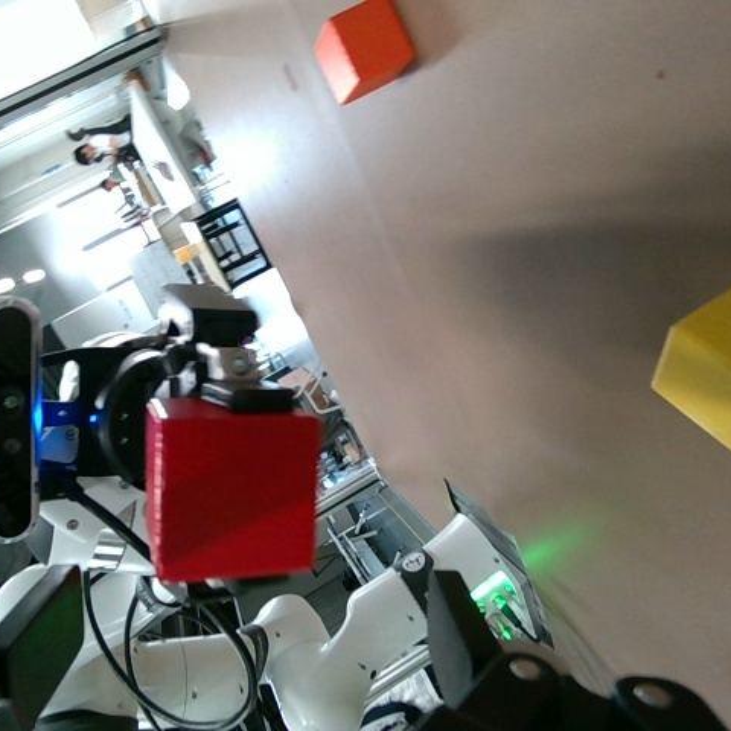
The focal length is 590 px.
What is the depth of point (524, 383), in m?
0.531
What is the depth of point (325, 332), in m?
1.247
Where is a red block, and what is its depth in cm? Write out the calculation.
Pixel: (230, 475)
Edge pixels: (146, 489), (316, 489)
Size in the image = 316 - 146 = 170 px
Physical size ~ 6.2 cm
Depth = focal length * physical size / size in the image = 590 * 6.2 / 170 = 21.5 cm
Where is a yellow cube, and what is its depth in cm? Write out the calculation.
Pixel: (721, 364)
Edge pixels: (718, 297), (718, 439)
Size in the image = 439 - 297 = 142 px
Physical size ~ 6.5 cm
Depth = focal length * physical size / size in the image = 590 * 6.5 / 142 = 27.0 cm
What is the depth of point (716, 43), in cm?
23.3
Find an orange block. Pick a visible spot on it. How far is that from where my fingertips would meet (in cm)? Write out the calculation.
Where the fingertips would meet: pixel (262, 582), depth ~ 16.4 cm
Orange block: pixel (363, 49), depth ~ 41.7 cm
Forward = object depth - fingertip depth = 41.7 - 16.4 = 25.3 cm
Right of the fingertips ~ 5.5 cm
Down from the fingertips ~ -28.7 cm
Total distance = sqrt(forward**2 + right**2 + down**2) = sqrt(25.3**2 + 5.5**2 + (-28.7)**2) = 38.7 cm
